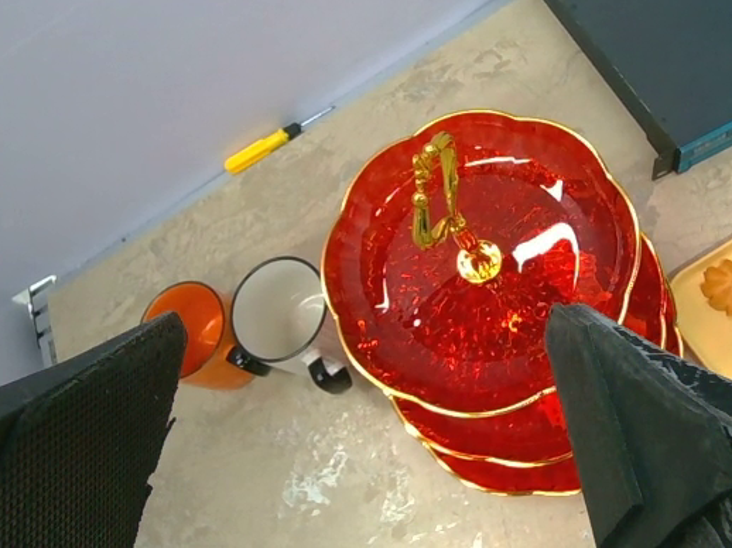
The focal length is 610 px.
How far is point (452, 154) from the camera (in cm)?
32.7
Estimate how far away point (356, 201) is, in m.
0.349
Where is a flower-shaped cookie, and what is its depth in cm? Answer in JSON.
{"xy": [729, 286], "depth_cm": 47.7}
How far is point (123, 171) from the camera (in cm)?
65.8
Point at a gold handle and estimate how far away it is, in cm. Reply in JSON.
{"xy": [479, 257], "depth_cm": 31.3}
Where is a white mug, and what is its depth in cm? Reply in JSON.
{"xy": [284, 328], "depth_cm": 52.9}
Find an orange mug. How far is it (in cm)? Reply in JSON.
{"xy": [221, 372], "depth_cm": 52.6}
